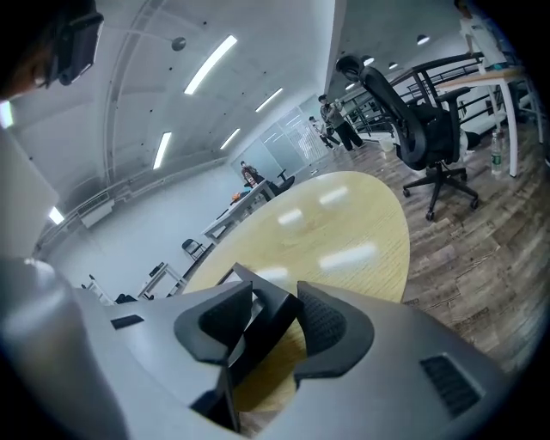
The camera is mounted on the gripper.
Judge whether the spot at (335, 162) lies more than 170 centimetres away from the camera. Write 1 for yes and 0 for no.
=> 1
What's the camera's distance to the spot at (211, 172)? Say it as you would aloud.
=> five hundred sixty-two centimetres
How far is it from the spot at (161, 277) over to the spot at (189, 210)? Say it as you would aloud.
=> two hundred ninety-eight centimetres
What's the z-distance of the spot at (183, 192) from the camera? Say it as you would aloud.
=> four hundred twenty-seven centimetres
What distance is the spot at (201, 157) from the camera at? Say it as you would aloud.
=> four hundred eighty-seven centimetres
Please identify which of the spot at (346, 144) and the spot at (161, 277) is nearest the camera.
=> the spot at (161, 277)
